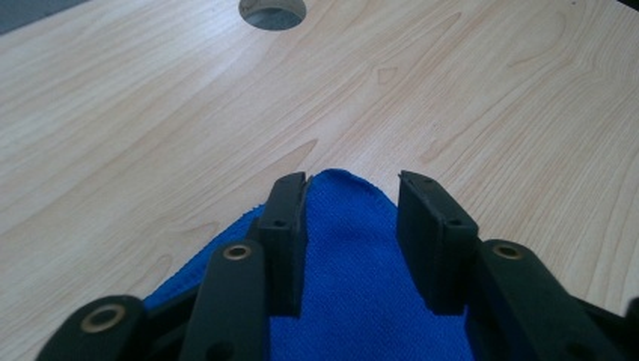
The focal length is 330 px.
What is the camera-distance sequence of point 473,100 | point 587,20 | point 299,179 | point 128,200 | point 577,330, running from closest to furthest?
point 577,330 → point 299,179 → point 128,200 → point 473,100 → point 587,20

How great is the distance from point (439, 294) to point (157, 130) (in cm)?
16.9

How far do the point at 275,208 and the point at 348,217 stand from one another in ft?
0.285

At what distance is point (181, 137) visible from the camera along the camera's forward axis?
18.2cm

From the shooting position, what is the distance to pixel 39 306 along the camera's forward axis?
13.7 cm

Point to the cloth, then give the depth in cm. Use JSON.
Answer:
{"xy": [354, 301], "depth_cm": 15.0}

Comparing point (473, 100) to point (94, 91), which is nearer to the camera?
point (94, 91)

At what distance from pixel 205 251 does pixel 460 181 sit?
142 mm

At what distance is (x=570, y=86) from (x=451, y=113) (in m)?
0.103

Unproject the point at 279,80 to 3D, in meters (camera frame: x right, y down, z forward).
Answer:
(-0.026, -0.064, 0.209)

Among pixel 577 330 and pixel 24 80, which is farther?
pixel 24 80

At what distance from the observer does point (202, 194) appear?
6.60 inches

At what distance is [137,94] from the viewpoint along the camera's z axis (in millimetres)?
193

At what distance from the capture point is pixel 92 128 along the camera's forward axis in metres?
0.179

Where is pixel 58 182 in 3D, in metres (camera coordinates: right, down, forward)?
(-0.132, 0.001, 0.163)

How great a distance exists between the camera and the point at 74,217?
15.6cm

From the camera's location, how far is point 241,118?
192mm

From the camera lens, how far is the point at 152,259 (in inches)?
5.92
